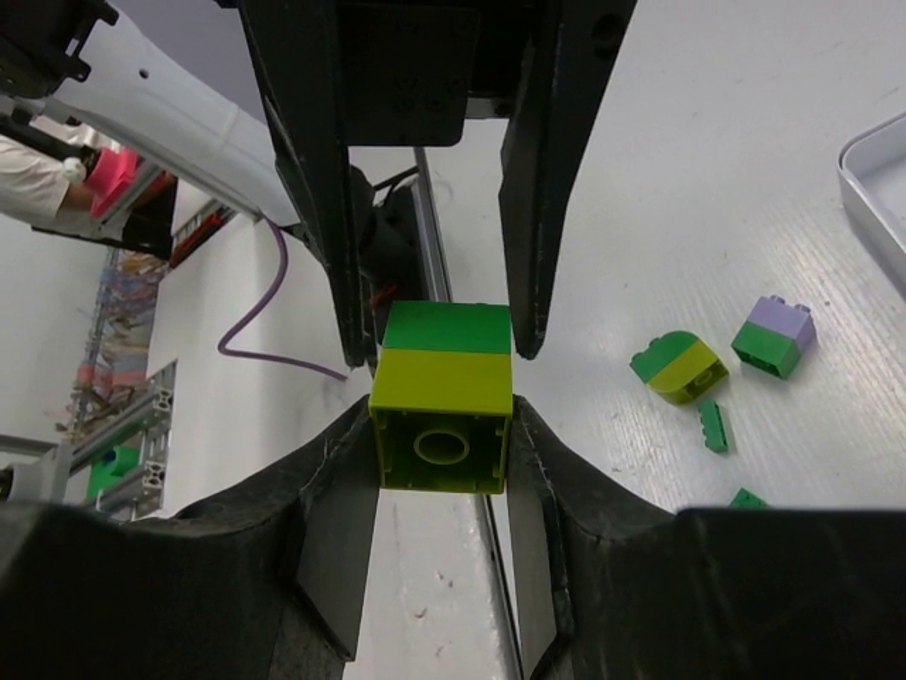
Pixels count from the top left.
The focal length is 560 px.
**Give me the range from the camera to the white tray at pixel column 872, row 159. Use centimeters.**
about 35.9 cm

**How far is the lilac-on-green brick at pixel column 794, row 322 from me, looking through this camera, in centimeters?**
about 34.2 cm

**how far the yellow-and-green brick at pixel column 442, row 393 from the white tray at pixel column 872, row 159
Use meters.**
about 0.380 m

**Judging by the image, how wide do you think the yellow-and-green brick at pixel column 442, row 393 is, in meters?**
about 0.031 m

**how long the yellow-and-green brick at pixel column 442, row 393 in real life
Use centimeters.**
about 4.8 cm

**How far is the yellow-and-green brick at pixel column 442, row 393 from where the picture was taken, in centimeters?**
about 12.5 cm

